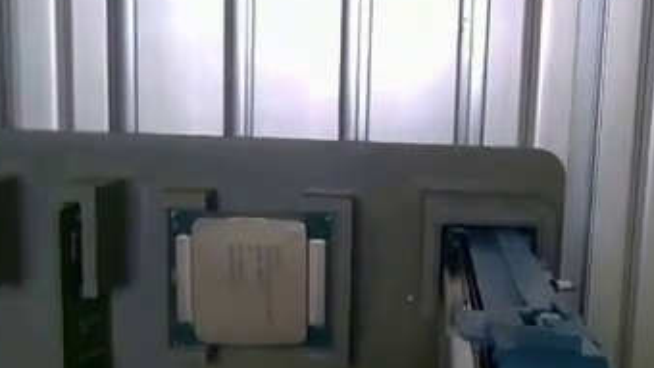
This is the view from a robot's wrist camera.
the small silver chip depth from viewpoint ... 0.241 m
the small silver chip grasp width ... 0.038 m
